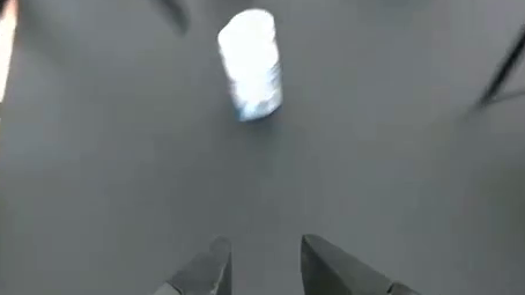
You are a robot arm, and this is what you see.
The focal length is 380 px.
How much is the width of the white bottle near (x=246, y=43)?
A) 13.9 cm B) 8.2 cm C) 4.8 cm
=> C
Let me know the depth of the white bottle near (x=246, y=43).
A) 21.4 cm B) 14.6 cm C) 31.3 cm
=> C
